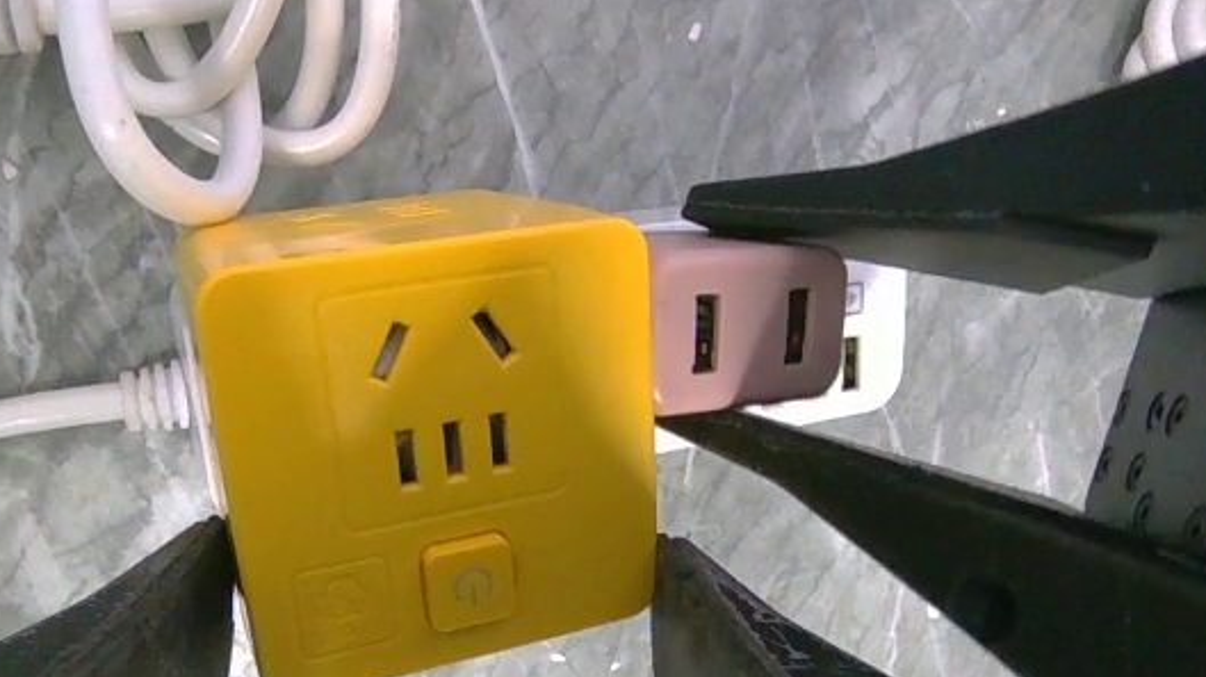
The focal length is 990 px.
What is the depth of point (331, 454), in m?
0.123
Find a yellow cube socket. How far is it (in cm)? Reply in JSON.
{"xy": [422, 327], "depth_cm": 12.2}
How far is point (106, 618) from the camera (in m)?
0.105
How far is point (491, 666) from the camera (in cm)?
24.5
